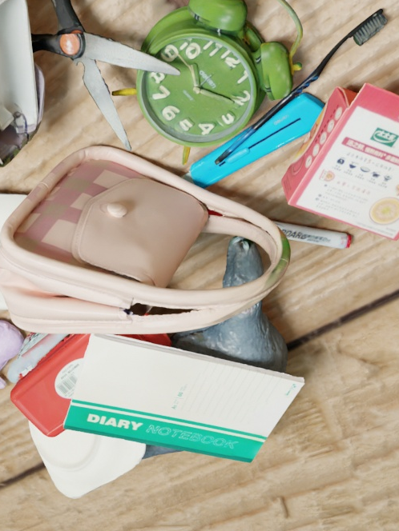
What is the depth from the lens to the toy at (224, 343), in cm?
78.3
